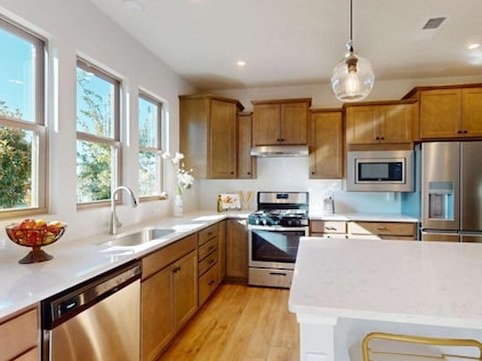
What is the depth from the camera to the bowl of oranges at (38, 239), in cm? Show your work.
Opposite edges: (5, 230), (65, 230)
Actual size parallel to the image plane ≈ 32.1 cm
Apparent size = 65 - 5 = 60 px
Focal length ≈ 280 px
Depth = focal length * actual size / apparent size = 280 * 32.1 / 60 = 149.8 cm
